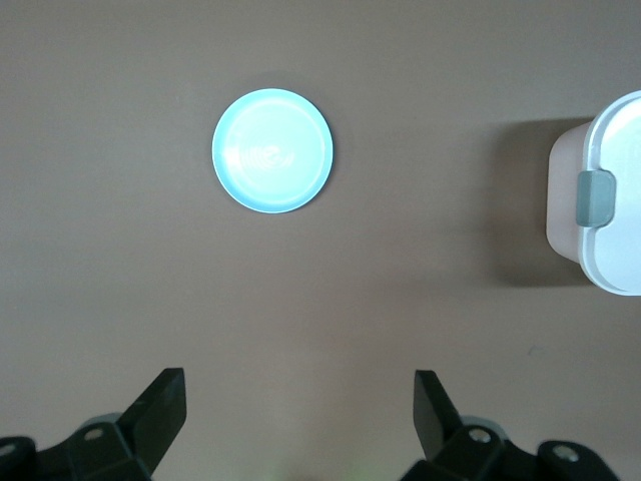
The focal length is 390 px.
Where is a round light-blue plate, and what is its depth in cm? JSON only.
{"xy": [271, 149], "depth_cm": 59.9}
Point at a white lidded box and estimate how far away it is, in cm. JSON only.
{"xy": [612, 189], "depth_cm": 44.1}
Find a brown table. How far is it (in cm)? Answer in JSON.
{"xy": [120, 301], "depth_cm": 65.5}
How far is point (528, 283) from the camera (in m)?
0.620
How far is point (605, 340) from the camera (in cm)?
62.9
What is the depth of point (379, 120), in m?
0.591
